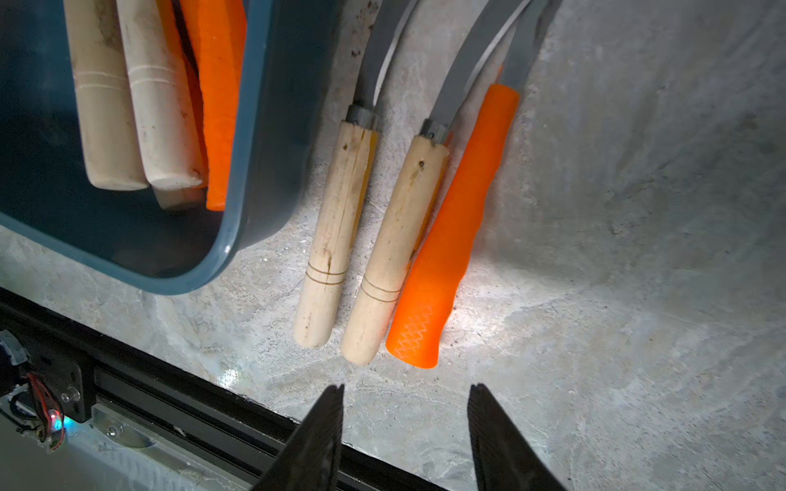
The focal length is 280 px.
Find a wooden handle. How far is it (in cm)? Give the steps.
Location: (418, 178)
Edges: (353, 363), (432, 142)
Apparent size = √((432 - 353)² + (363 - 142)²) = 235 px
Actual size ≈ 12.2 cm
Depth = focal length · actual size / apparent size = 280 · 12.2 / 235 = 14.5 cm
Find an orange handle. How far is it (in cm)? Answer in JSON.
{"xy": [424, 309], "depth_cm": 14.9}
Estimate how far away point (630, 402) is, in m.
0.154
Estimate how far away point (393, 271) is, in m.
0.148
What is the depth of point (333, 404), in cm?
8.5
